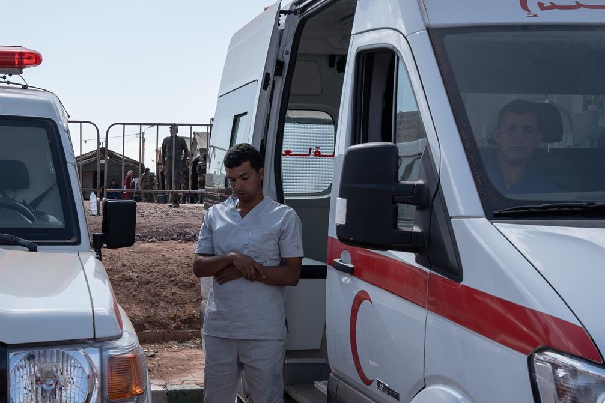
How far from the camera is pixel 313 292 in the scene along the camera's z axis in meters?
5.62

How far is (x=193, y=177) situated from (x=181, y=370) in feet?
24.9

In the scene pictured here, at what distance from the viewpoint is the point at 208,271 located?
4.91 meters

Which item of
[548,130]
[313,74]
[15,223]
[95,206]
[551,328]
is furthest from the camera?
[95,206]

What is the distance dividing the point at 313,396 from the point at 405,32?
92.3 inches

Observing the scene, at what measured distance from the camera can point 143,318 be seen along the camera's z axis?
9634 mm

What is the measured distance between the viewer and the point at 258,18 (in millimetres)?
6572

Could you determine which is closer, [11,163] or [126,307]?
[11,163]

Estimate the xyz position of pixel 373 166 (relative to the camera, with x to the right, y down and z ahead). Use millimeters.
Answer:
(255, -124, 3374)

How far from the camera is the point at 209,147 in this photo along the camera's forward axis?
8.09 metres

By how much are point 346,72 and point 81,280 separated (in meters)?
1.78

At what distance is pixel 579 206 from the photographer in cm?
315

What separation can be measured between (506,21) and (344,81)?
3.21ft

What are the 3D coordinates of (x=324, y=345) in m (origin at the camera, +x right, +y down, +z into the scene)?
(0.14, 0.90, 5.82)

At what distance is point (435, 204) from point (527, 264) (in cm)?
59

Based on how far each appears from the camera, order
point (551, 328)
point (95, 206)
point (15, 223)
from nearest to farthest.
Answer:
point (551, 328) → point (15, 223) → point (95, 206)

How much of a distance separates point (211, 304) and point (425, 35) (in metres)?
2.06

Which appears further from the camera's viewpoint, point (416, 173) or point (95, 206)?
point (95, 206)

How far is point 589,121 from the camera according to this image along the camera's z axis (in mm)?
3515

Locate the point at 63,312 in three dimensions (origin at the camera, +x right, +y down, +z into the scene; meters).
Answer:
(-0.75, 0.35, 2.90)

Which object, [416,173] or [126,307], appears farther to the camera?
[126,307]

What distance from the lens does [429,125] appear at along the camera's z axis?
349 centimetres

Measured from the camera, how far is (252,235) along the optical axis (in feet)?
16.2
